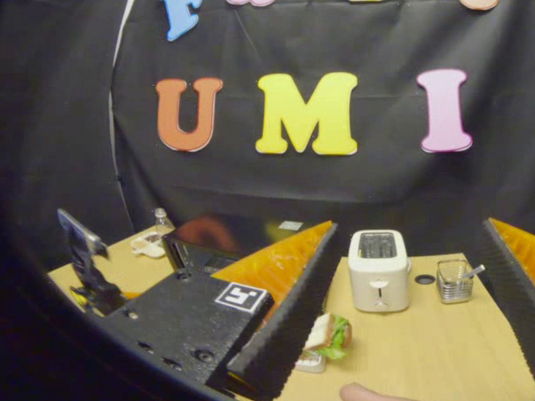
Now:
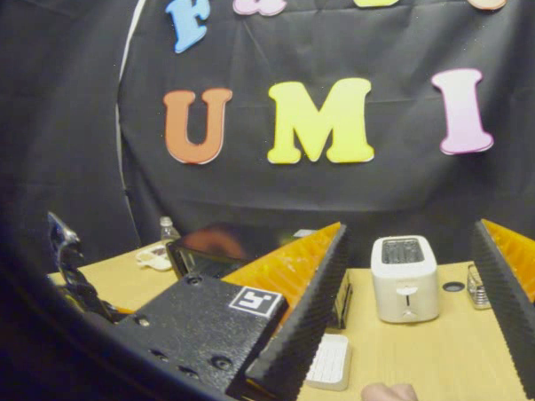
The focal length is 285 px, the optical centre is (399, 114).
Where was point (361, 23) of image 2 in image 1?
[351, 17]
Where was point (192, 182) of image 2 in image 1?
[183, 169]
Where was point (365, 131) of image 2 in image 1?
[350, 125]
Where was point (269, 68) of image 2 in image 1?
[258, 59]
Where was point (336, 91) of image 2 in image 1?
[323, 85]
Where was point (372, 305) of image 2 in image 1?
[347, 296]
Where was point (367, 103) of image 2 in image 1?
[353, 98]
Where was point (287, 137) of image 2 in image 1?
[275, 128]
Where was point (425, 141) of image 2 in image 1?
[407, 138]
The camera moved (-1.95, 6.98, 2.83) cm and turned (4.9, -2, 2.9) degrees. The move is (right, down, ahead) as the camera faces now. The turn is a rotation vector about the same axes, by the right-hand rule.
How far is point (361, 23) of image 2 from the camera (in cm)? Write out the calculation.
Match in image 1: (351, 17)
Lens distortion: too large to triangulate
Depth by eye: about 96.3 cm
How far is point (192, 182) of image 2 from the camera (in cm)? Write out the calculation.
Match in image 1: (183, 169)
Lens distortion: too large to triangulate
Depth by eye: about 81.0 cm
